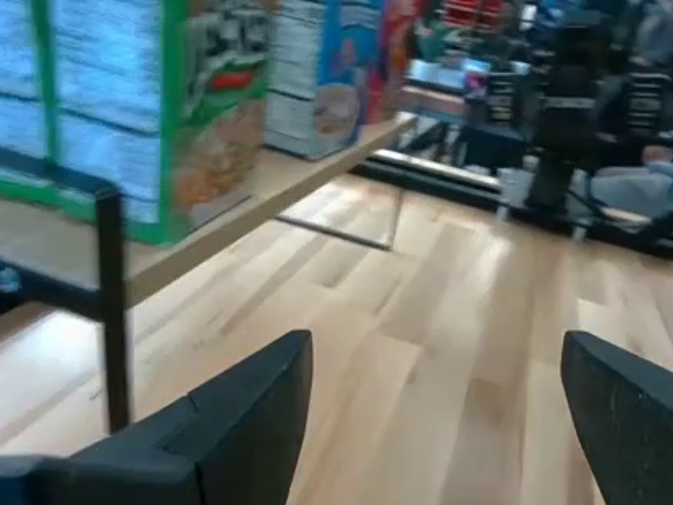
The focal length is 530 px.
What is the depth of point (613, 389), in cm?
8.5
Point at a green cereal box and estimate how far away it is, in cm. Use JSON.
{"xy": [160, 31], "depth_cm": 15.3}
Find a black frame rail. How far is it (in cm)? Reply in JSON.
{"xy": [96, 303], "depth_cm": 15.7}
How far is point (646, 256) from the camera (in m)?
0.708
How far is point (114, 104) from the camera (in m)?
0.165
